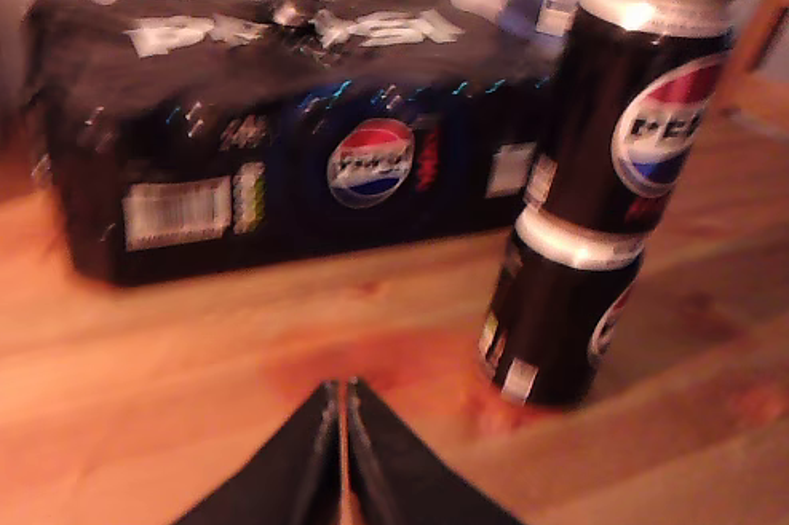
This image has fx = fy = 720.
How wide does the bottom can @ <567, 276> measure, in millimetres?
about 60 mm
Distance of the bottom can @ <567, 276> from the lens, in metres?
about 0.349 m
